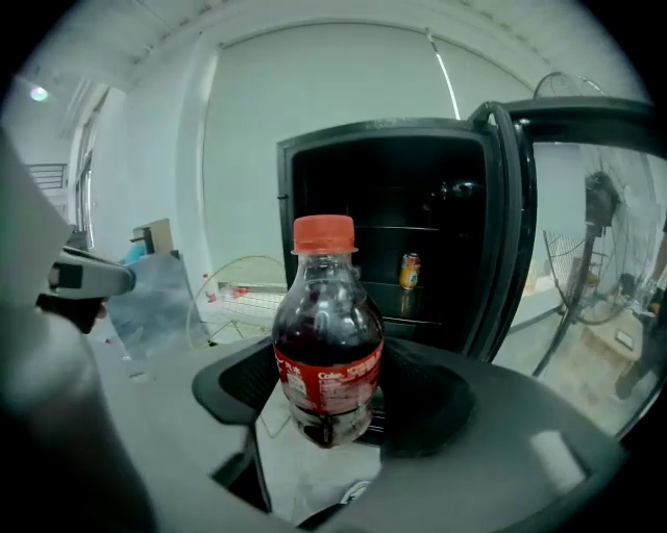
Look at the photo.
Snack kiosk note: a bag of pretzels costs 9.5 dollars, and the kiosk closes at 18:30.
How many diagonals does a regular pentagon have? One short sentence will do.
A regular pentagon has five diagonals.
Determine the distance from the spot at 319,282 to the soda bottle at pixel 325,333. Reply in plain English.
Around 22 mm, point to point.
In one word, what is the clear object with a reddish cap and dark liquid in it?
Bottle
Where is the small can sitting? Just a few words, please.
On a shelf inside the fridge.
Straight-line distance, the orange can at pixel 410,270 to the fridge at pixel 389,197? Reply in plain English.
It's about 243 mm.
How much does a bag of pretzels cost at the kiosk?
A bag of pretzels costs 9.5 dollars.
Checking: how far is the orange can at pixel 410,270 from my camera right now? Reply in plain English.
Roughly 461 mm from the viewpoint.
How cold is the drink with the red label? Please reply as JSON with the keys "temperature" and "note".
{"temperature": null, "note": "The photo can't show how cold the drink is."}
